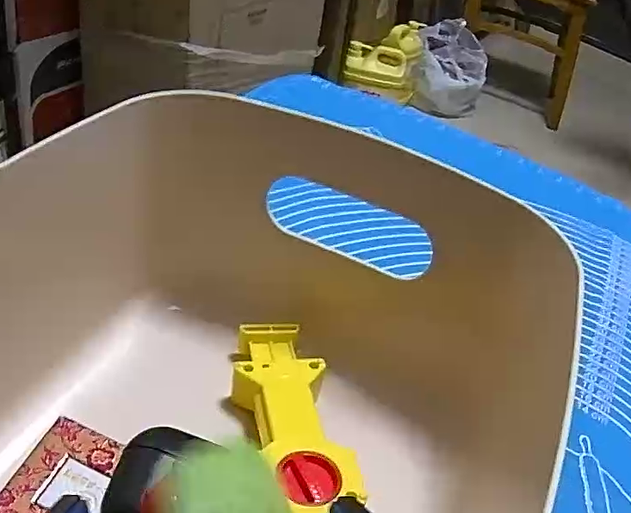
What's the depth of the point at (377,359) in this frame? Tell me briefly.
The camera is separated from the point at (377,359) by 31.0 centimeters.

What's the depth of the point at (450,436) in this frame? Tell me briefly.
The camera is separated from the point at (450,436) by 28.6 centimeters.

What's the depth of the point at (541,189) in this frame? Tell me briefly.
The camera is separated from the point at (541,189) by 53.2 centimeters.

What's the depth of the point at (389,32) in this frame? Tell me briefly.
The camera is separated from the point at (389,32) by 168.0 centimeters.

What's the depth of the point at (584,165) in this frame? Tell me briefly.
The camera is separated from the point at (584,165) by 172.3 centimeters.

